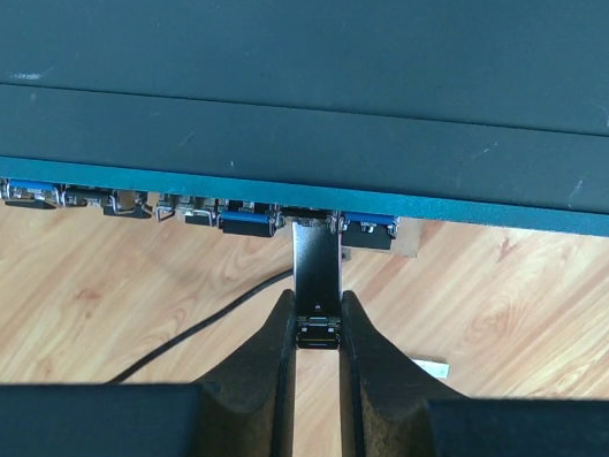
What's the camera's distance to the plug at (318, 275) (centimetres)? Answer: 13.2 centimetres
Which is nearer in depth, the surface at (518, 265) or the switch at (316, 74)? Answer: The switch at (316, 74)
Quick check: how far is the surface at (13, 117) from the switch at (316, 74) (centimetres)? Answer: 6.7 centimetres
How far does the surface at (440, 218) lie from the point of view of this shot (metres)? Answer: 0.095 metres
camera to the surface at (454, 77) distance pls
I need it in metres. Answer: 0.091 metres
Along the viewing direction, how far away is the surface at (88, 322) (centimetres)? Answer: 45.0 centimetres
